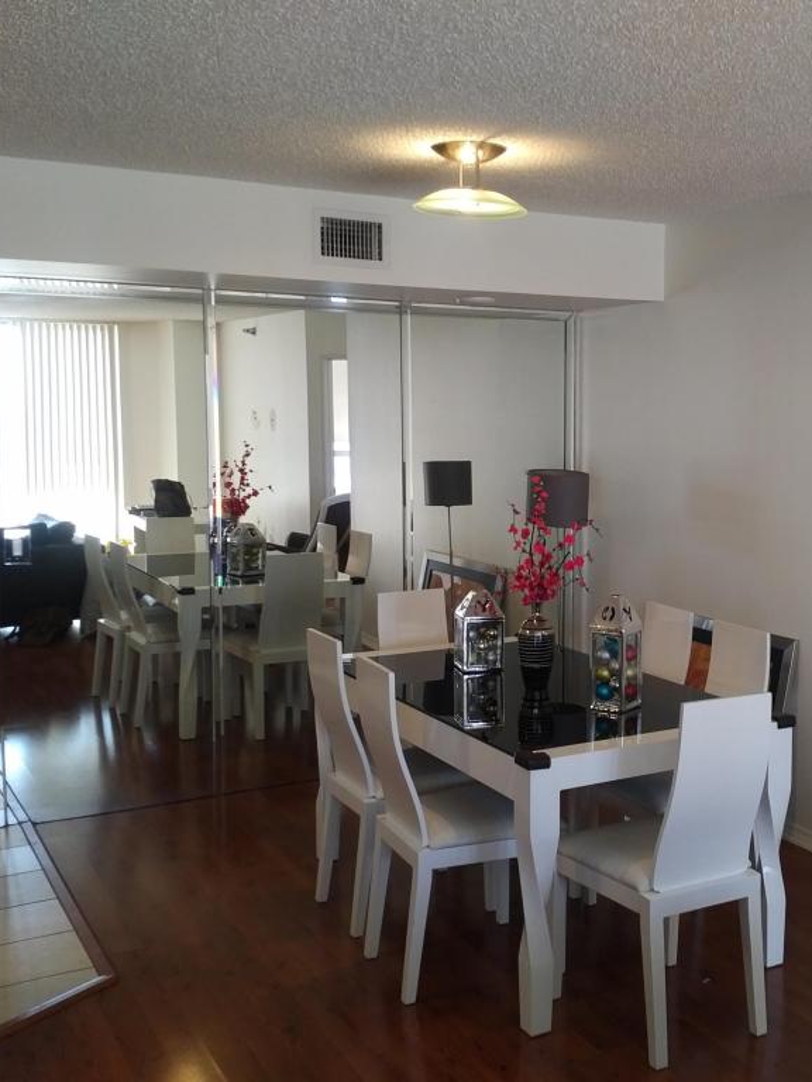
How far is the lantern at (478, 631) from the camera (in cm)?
409.4
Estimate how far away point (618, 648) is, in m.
3.523
